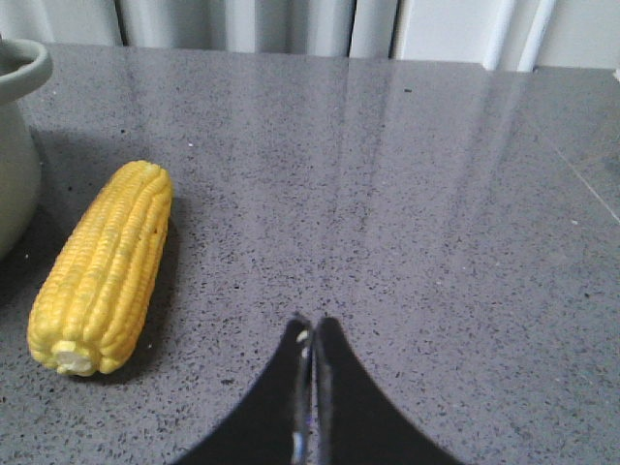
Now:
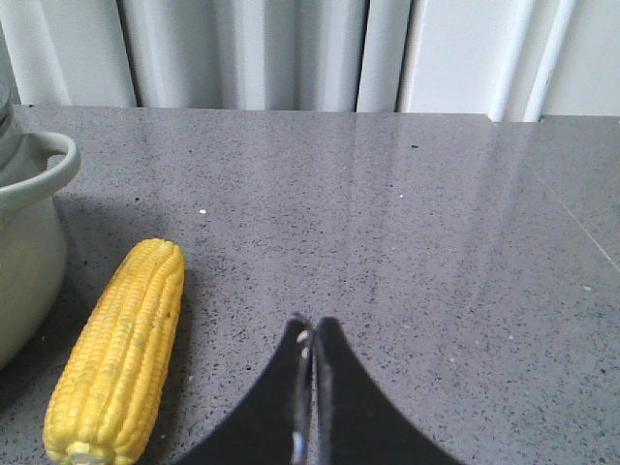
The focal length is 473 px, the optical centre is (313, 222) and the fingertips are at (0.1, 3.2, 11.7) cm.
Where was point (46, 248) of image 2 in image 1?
[19, 164]
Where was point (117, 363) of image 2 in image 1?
[102, 268]
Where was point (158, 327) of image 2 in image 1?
[145, 241]
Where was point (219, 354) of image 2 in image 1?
[207, 273]
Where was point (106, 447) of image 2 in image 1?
[91, 346]
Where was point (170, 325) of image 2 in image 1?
[158, 241]
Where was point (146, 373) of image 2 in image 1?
[133, 280]
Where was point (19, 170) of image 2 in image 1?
out of view
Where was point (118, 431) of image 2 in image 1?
[104, 331]
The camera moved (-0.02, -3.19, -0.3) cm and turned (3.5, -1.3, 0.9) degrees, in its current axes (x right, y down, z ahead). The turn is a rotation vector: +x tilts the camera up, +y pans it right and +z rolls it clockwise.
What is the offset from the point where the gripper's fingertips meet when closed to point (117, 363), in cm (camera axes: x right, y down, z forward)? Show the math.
In image 1: (102, 268)
Lens distortion: small
With the camera's turn undone = (102, 268) rotated by (-3.5, 1.3, -0.9) degrees = (114, 300)
Shift in y = 300 - 363 = -63 px
Pixels from centre = 300 - 222 = 78 px
Depth = (focal length · move down - pixels from centre · move ahead) / shift = (473 · (-3.19) - 78 · (-0.3)) / (-63) = (-1508.87 - (-23.4)) / (-63) = -1485.47 / (-63) = 23.6 cm
Right of the camera = (x - centre x) · depth / focal length = (117 - 313) · 23.6 / 473 = -9.8 cm
Down from the camera = (y - centre y) · depth / focal length = (363 - 222) · 23.6 / 473 = 7.0 cm
From the fingertips = (right, down, depth) - fingertips = (-9.8, 7.0, 23.6) - (0.1, 3.2, 11.7) = (-9.9, 3.8, 11.9) cm
Would closing now pinch that exact spot? no
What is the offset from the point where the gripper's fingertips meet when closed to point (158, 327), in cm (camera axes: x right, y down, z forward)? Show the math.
In image 1: (145, 241)
Lens distortion: small
With the camera's turn undone = (145, 241) rotated by (-3.5, 1.3, -0.9) degrees = (157, 272)
Shift in y = 272 - 327 = -55 px
Pixels from centre = 272 - 222 = 50 px
Depth = (focal length · move down - pixels from centre · move ahead) / shift = (473 · (-3.19) - 50 · (-0.3)) / (-55) = (-1508.87 - (-15)) / (-55) = -1493.87 / (-55) = 27.2 cm
Right of the camera = (x - centre x) · depth / focal length = (158 - 313) · 27.2 / 473 = -8.9 cm
Down from the camera = (y - centre y) · depth / focal length = (327 - 222) · 27.2 / 473 = 6.0 cm
From the fingertips = (right, down, depth) - fingertips = (-8.9, 6.0, 27.2) - (0.1, 3.2, 11.7) = (-9.0, 2.8, 15.5) cm
Would closing now pinch that exact spot? no
